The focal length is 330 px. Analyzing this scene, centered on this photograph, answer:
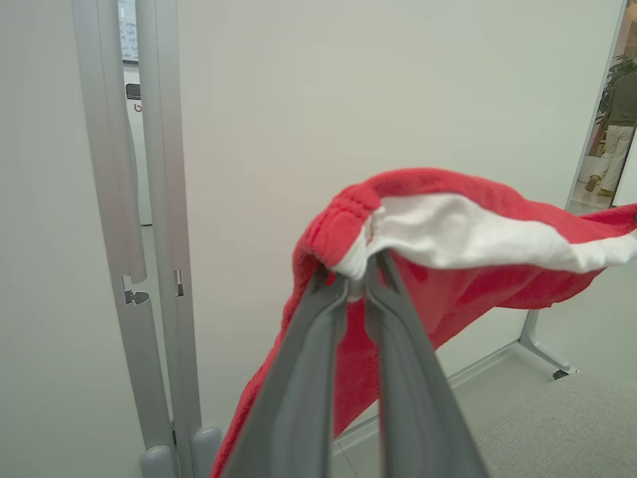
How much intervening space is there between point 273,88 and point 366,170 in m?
0.174

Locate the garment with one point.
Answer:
(472,291)

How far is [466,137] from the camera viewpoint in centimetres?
54.0

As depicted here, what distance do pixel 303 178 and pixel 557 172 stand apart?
0.663m

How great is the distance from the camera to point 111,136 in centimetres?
32.5

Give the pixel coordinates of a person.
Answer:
(624, 127)

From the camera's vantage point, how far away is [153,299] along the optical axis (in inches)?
15.81

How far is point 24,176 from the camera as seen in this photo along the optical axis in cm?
30.6

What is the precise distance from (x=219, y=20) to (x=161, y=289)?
1.002ft

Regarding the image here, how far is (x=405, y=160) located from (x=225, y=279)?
12.48 inches

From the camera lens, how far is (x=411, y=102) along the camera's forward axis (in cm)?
46.5

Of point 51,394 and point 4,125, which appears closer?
point 4,125

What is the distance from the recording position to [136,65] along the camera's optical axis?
31.2cm

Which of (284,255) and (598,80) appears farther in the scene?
(598,80)

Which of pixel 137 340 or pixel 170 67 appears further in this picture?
pixel 137 340

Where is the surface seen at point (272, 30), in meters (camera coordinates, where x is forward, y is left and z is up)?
(0.352, 0.051, 0.230)

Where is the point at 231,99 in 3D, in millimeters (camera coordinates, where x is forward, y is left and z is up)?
(359, 95, 154)

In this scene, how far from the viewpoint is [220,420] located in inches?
20.11

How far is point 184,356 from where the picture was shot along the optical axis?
446mm
